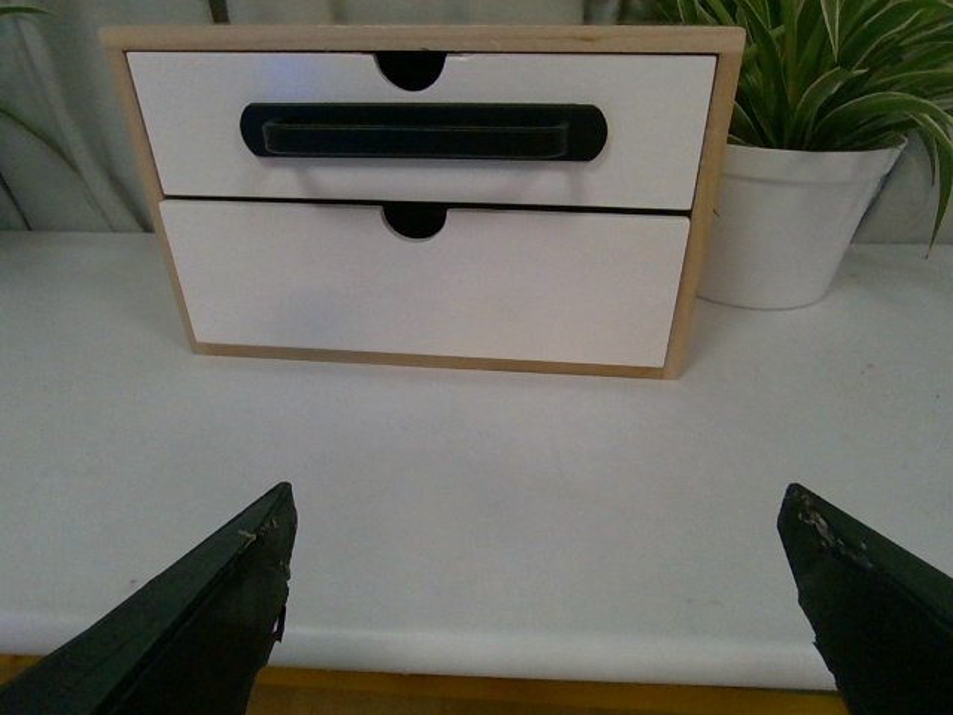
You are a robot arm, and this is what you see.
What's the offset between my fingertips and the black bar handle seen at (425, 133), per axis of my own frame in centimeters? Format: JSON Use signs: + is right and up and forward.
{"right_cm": -3.6, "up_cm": 2.0, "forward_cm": 24.8}
